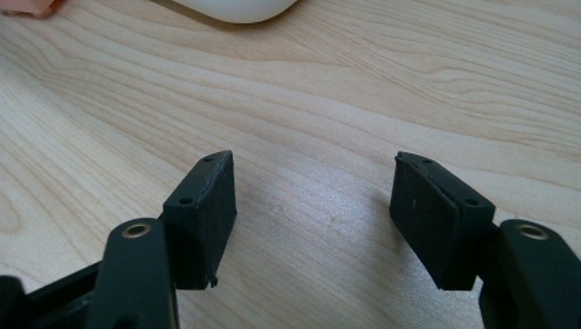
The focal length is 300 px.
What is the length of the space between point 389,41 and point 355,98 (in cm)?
4.3

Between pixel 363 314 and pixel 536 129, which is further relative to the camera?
pixel 536 129

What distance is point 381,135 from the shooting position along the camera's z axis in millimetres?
123

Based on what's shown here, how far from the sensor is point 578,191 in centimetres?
11.1

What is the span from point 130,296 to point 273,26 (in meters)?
0.15

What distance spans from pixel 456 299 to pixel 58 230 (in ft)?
0.44

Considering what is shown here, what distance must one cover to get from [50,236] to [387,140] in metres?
0.13

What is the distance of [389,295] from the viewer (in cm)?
9.3

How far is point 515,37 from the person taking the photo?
153 millimetres

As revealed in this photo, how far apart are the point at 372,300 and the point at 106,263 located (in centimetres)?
7.5

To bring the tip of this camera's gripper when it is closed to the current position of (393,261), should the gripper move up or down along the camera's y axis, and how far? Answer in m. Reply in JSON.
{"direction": "down", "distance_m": 0.025}

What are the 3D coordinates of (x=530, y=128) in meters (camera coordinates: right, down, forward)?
(0.102, -0.015, 0.125)

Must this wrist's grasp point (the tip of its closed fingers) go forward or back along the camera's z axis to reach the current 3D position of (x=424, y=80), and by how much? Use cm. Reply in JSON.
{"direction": "forward", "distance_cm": 2.5}

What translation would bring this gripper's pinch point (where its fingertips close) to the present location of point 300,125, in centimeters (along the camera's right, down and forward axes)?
(-0.4, -2.3, 1.3)

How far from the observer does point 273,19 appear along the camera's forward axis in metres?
0.16

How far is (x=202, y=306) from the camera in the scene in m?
0.09

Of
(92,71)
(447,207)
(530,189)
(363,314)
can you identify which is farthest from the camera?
(92,71)

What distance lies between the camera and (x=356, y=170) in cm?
11.5

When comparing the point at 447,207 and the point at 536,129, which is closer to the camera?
the point at 447,207

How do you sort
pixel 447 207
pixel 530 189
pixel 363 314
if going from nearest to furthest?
pixel 447 207 → pixel 363 314 → pixel 530 189

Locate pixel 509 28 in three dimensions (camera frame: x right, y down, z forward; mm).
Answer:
(116, -72, 156)

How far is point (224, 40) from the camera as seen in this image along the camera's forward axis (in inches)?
5.94

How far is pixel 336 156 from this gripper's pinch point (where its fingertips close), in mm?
14

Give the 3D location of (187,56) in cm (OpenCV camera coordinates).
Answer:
(-5.0, -5.2, 14.5)

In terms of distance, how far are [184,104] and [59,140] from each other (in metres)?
0.05

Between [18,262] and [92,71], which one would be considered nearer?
[18,262]

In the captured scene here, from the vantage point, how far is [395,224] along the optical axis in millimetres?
99
